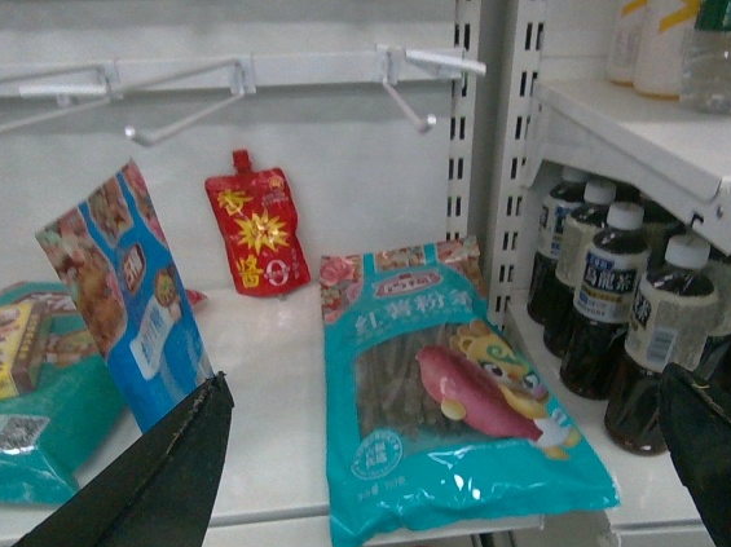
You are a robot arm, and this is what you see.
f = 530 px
quick q: the teal snack bag at <456, 393> under 960 millimetres from the cam? Answer yes or no. yes
depth of the spot at <283, 321>
Reply in plain English. Estimated at 602 millimetres.
How far into the scene is the spot at <588, 20>, counting from the camera? Reply in plain English. Approximately 543 millimetres.
Looking at this photo, what's the depth of the spot at <351, 455>? Reply in plain English. That's 401 millimetres.
Quick one: the spot at <119, 506> nearer the lens than the spot at <406, 49>? Answer yes or no. yes
If I'm looking through this camera, how far away is the spot at <252, 78>? Reply in plain English. About 528 millimetres.
